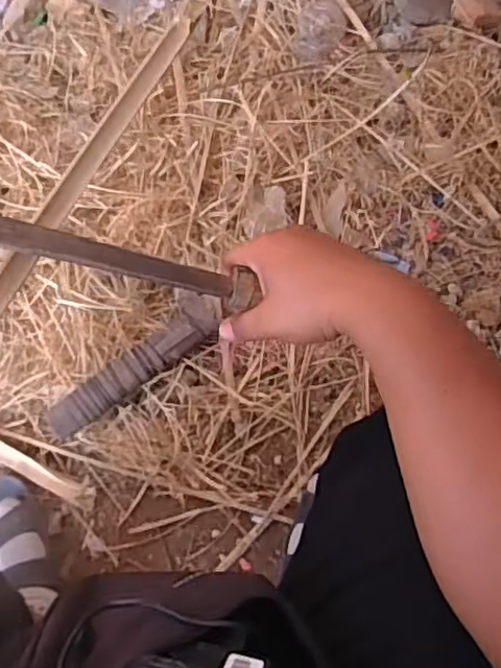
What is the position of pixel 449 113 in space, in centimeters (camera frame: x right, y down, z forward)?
(29.4, -32.6, 89.3)

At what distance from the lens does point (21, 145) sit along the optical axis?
0.925m

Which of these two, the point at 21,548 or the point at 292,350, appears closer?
the point at 21,548

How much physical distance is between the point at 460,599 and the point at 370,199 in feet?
2.070

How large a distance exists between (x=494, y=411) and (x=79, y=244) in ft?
0.924

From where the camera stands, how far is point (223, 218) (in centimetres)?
87.5

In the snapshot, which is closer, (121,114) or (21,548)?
(121,114)

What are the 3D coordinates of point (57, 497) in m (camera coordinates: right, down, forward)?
(-0.235, 0.197, 0.823)

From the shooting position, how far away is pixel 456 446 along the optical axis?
353mm

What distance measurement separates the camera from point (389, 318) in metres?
0.379

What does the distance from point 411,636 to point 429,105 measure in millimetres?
744

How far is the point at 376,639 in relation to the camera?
40.2 centimetres

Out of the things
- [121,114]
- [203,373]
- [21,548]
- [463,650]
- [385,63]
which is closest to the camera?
[463,650]

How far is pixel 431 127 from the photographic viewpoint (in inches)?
35.30

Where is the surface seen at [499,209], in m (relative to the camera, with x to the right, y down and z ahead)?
(0.353, -0.176, 0.865)

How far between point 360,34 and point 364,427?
2.377 ft

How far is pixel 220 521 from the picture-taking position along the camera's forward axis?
31.70 inches

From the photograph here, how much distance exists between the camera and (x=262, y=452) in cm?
83.2

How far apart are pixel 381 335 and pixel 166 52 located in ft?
0.970

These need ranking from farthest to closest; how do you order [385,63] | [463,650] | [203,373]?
[385,63] > [203,373] > [463,650]

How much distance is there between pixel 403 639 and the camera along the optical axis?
0.395 meters

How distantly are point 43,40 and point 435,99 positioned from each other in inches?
24.68

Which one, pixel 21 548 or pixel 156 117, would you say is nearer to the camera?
pixel 21 548
